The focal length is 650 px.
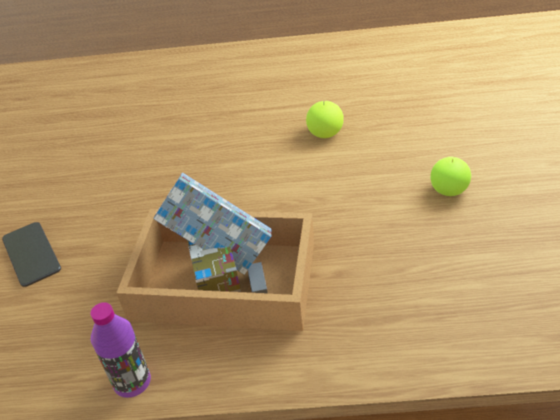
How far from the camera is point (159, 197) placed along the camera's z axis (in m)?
1.33

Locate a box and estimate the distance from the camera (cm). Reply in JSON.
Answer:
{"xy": [212, 222], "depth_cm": 107.9}

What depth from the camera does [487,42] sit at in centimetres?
166.1

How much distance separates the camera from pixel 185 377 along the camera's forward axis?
39.77 inches

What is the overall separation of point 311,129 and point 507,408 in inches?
35.63

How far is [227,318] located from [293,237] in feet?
0.68

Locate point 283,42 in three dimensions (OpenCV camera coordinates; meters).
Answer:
(0.010, -0.455, 1.756)

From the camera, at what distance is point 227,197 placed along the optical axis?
131.0 cm

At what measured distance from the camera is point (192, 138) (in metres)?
1.47

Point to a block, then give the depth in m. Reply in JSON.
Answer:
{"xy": [257, 278], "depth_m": 1.112}

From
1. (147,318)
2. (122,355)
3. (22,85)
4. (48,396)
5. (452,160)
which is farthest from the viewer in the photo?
(22,85)

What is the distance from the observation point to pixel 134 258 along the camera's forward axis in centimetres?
110.3

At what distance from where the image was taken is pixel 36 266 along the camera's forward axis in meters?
1.20

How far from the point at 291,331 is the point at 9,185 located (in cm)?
74.0

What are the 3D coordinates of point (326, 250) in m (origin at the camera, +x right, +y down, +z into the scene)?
(0.084, 0.074, 1.181)

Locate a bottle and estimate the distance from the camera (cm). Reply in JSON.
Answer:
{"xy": [118, 352], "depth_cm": 91.6}

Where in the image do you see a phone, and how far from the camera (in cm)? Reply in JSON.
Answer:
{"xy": [31, 254], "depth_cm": 122.7}

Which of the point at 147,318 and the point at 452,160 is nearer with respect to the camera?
the point at 147,318

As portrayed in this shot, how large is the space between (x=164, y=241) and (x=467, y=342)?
0.57 meters

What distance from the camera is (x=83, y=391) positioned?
1007 millimetres

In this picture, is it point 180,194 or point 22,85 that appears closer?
point 180,194
